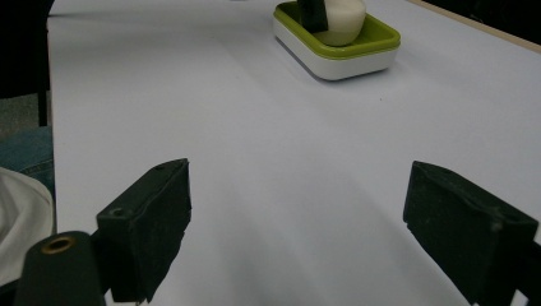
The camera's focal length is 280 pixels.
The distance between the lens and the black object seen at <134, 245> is 8 centimetres.
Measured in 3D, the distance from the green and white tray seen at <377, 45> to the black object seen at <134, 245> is 25 centimetres.
